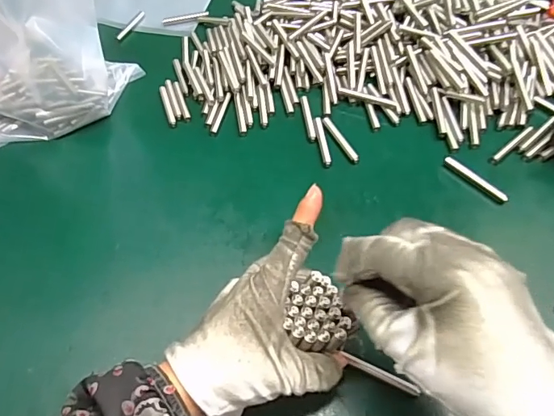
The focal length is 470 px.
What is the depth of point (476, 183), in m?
0.40
